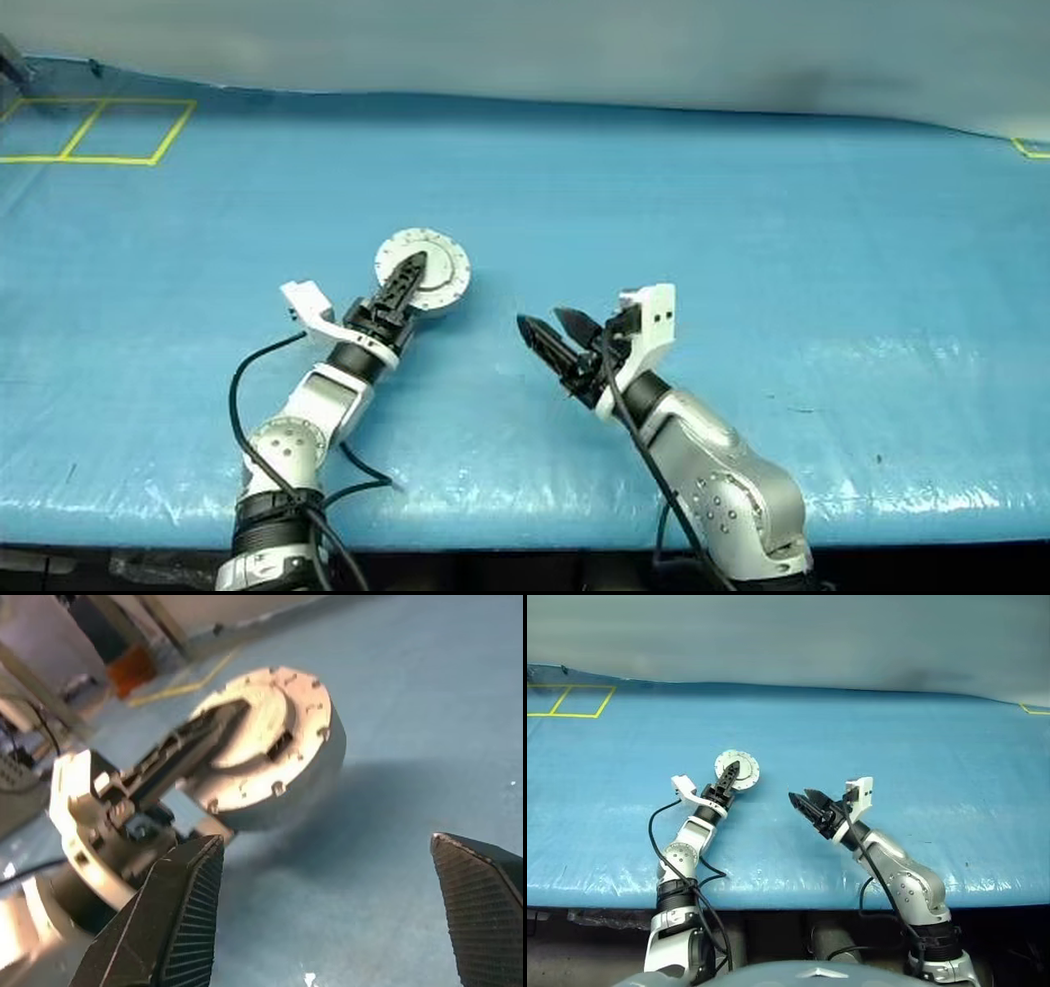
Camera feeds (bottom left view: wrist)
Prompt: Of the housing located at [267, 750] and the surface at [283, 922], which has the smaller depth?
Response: housing located at [267, 750]

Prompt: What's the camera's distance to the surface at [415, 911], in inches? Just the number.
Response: 7.6

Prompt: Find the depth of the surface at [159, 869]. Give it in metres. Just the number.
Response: 0.081

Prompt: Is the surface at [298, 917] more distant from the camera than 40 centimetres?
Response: No

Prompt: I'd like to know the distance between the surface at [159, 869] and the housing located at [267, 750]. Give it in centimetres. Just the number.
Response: 12.0

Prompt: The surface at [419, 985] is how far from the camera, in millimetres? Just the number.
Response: 168

